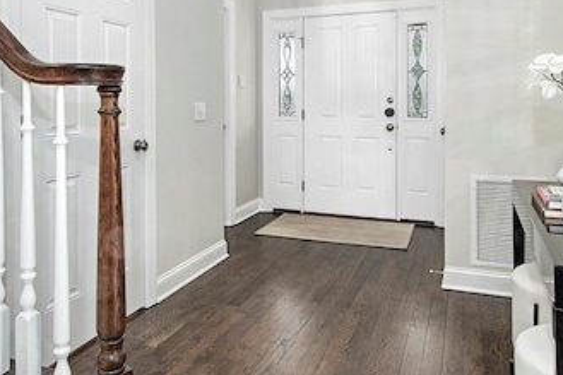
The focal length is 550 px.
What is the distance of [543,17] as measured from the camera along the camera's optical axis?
3.22 meters

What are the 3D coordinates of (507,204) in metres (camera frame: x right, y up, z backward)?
(1.38, -0.10, -3.41)

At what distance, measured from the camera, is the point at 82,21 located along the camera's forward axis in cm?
258

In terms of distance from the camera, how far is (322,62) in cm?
550

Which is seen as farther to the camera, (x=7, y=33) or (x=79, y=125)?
(x=79, y=125)

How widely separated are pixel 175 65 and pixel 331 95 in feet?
7.98

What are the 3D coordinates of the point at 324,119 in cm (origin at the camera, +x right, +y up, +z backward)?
(43, 71, -559)

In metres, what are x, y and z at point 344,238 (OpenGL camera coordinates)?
(0.55, -0.44, -4.81)

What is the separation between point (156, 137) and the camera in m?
3.25

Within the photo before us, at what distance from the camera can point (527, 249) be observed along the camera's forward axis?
2.91 m

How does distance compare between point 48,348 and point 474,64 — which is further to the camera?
point 474,64

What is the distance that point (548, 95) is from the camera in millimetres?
1720

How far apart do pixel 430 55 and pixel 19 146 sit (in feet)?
12.8

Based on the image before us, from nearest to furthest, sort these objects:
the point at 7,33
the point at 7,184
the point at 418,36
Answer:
the point at 7,33 < the point at 7,184 < the point at 418,36

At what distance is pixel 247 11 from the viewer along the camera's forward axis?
17.9ft

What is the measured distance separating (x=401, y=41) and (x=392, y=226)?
5.75 feet

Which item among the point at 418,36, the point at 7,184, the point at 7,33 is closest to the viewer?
the point at 7,33

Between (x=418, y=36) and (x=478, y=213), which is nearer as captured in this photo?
(x=478, y=213)

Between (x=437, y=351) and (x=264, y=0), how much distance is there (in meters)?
4.08

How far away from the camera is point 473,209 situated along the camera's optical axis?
3487mm

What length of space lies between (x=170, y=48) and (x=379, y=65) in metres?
2.57

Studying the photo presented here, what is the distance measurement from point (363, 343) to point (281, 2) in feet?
12.7

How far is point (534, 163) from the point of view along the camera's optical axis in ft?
10.9
